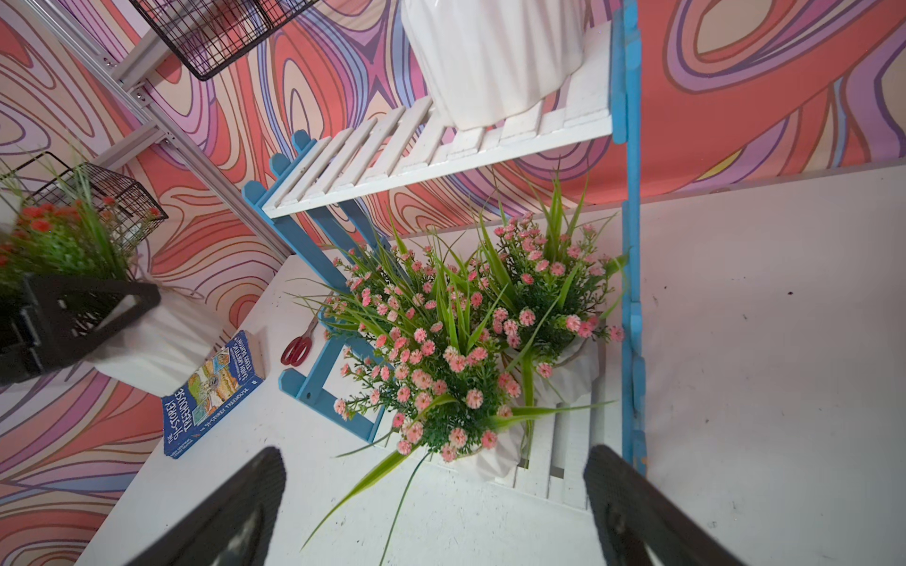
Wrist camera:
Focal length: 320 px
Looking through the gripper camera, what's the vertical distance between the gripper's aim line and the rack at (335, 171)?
48 mm up
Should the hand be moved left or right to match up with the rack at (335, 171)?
Left
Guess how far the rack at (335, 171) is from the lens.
255 mm
